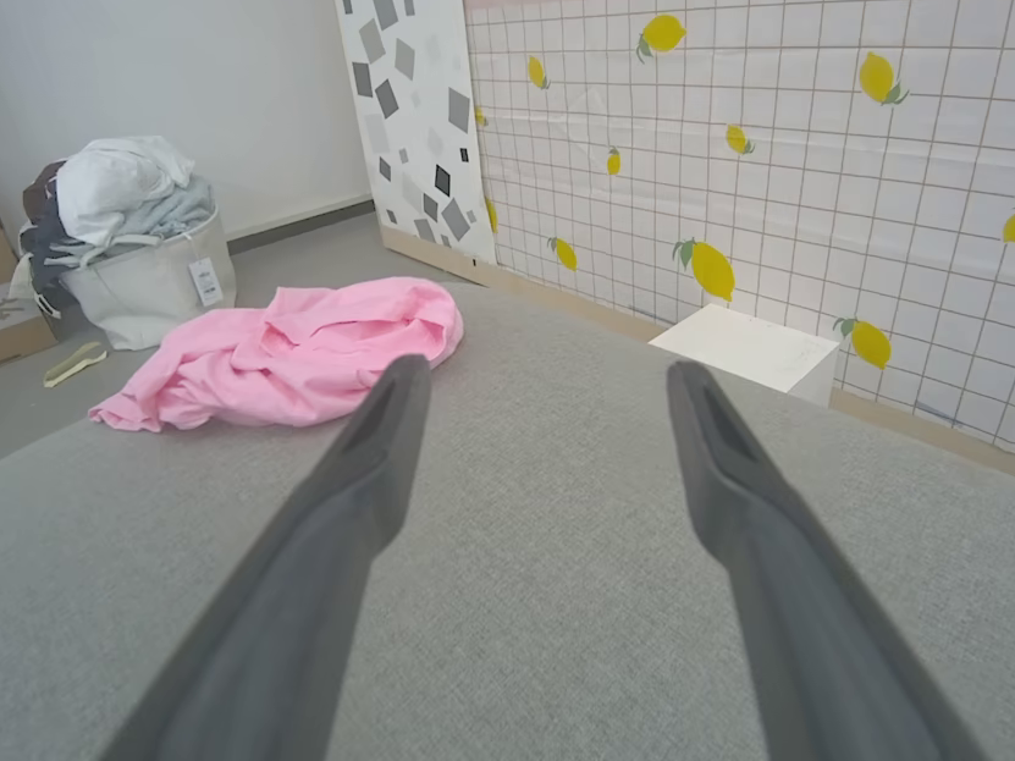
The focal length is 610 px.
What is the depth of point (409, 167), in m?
1.532
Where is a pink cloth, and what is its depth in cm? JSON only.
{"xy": [275, 365], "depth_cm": 40.9}
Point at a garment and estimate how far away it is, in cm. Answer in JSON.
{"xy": [122, 172], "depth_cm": 127.1}
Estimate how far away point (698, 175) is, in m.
0.933
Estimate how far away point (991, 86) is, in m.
0.630
